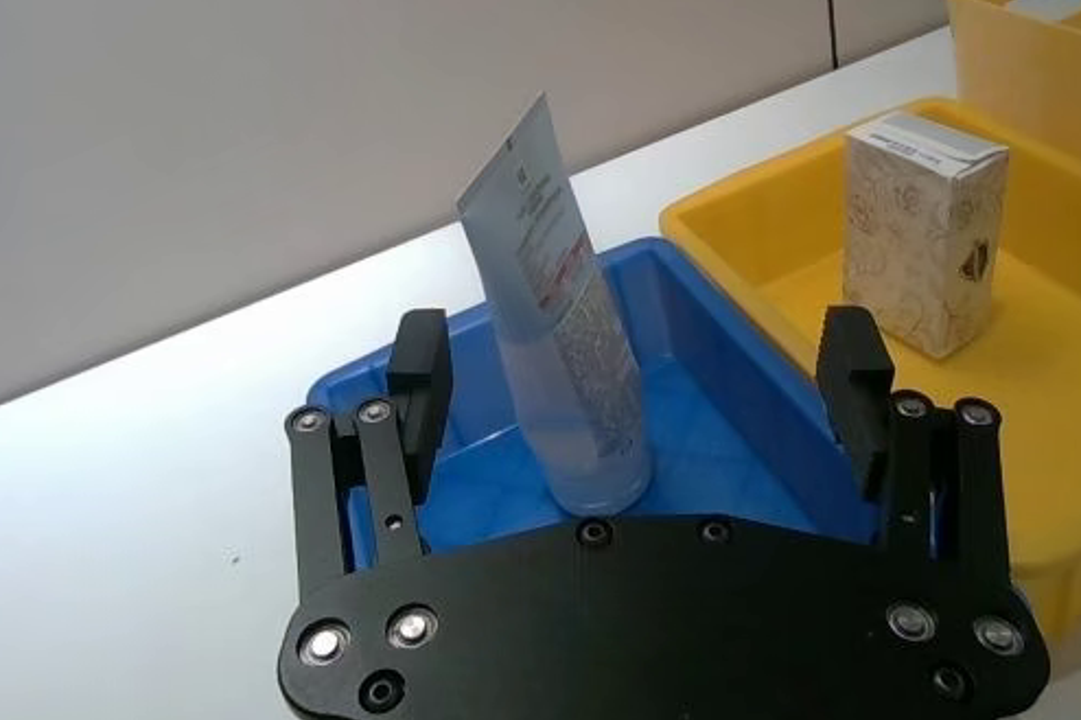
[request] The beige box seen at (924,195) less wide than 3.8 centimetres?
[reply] no
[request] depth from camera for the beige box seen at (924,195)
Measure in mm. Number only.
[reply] 348
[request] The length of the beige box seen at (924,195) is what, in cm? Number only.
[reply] 9.9
